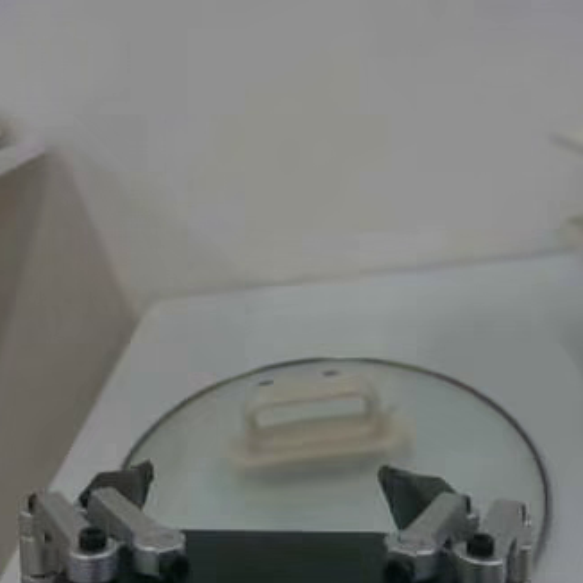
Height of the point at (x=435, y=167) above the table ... 0.107 meters
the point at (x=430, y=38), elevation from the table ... 0.228 meters
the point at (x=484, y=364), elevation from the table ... 0.000 meters
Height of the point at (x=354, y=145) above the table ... 0.140 meters
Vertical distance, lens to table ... 0.273 meters
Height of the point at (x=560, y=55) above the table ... 0.195 meters
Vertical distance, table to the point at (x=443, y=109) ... 0.162 meters
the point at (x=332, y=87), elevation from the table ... 0.199 meters
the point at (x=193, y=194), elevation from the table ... 0.113 meters
